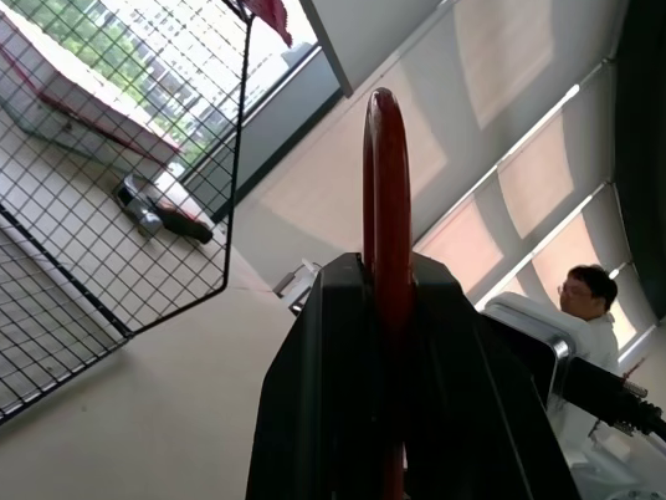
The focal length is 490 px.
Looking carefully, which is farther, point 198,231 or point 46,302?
point 198,231

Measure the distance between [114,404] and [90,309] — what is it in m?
0.077

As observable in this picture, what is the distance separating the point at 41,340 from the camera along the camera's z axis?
244 mm

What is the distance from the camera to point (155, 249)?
462mm

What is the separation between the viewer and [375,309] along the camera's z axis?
7.5cm

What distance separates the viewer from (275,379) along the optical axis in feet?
0.220

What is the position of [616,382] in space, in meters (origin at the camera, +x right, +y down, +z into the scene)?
(0.103, 0.048, 0.179)

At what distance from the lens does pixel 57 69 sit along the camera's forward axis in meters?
0.447

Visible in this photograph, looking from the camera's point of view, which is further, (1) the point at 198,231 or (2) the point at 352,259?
(1) the point at 198,231

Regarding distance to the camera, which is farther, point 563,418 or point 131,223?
point 131,223

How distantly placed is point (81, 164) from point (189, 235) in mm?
144

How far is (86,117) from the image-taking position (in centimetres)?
48.1

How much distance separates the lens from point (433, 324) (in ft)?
0.228

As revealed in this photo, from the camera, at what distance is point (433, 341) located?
0.067 metres

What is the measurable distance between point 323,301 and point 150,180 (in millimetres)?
591

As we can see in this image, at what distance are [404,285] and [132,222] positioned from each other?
449mm

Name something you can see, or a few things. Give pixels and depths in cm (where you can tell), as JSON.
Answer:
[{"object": "opener", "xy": [387, 197], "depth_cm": 7.5}, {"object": "person", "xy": [588, 294]}]

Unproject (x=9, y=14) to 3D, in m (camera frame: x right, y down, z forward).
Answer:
(-0.323, -0.235, 0.477)
